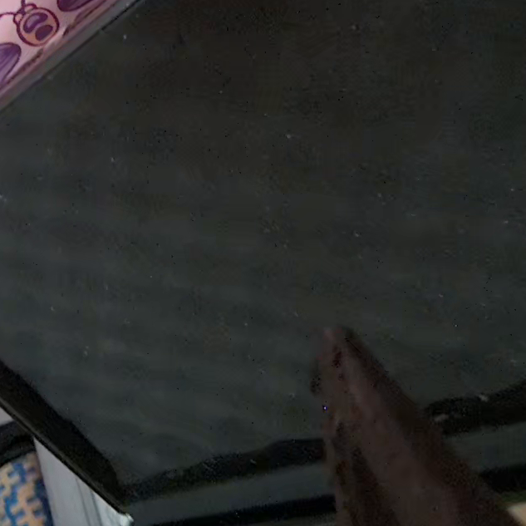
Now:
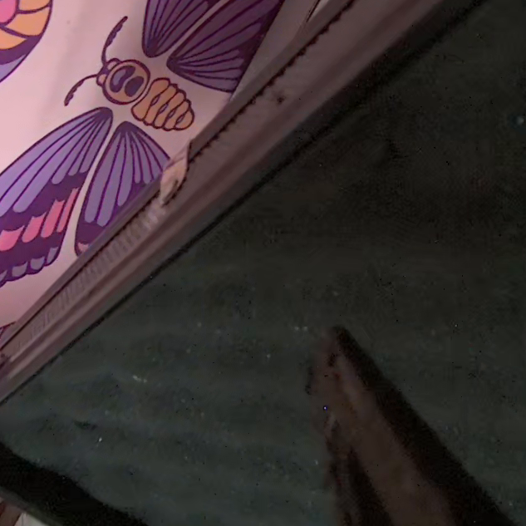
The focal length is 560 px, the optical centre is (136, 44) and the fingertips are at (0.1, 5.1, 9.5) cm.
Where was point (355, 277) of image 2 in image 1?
[151, 125]
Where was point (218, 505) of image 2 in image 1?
[39, 323]
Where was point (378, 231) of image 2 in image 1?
[168, 95]
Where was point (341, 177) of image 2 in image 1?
[150, 54]
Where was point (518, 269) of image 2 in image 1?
[241, 129]
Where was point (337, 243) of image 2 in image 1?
[142, 97]
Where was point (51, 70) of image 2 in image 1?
out of view
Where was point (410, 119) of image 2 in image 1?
[187, 18]
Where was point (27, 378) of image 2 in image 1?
out of view
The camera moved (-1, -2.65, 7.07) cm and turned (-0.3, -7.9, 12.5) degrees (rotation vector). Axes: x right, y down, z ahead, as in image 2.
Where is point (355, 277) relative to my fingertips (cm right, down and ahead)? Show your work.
In image 1: (151, 125)
Lens distortion: small
With the camera's turn undone = (151, 125) rotated by (0.3, 7.9, -12.5) degrees = (246, 110)
Shift in y = 110 − 277 = -167 px
Pixels from centre = 110 − 44 = 66 px
Depth = (focal length × move down − pixels from centre × move ahead) / shift = (560 × (-2.65) − 66 × 7.07) / (-167) = (-1484 − 466.62) / (-167) = -1950.62 / (-167) = 11.7 cm
Right of the camera ≈ 4.6 cm
Down from the camera ≈ 4.5 cm
From the fingertips = (right, down, depth) − fingertips = (4.6, 4.5, 11.7) − (0.1, 5.1, 9.5) = (4.5, -0.6, 2.2) cm
Between the fingers? no
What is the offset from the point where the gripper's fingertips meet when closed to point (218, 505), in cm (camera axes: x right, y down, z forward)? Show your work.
In image 1: (39, 323)
Lens distortion: small
With the camera's turn undone = (39, 323) rotated by (0.3, 7.9, -12.5) degrees = (178, 323)
Shift in y = 323 − 505 = -182 px
Pixels from centre = 323 − 44 = 279 px
Depth = (focal length × move down − pixels from centre × move ahead) / shift = (560 × (-2.65) − 279 × 7.07) / (-182) = (-1484 − 1972.53) / (-182) = -3456.53 / (-182) = 19.0 cm
Right of the camera ≈ 2.8 cm
Down from the camera ≈ 14.6 cm
From the fingertips = (right, down, depth) − fingertips = (2.8, 14.6, 19.0) − (0.1, 5.1, 9.5) = (2.7, 9.5, 9.5) cm
Between the fingers? no
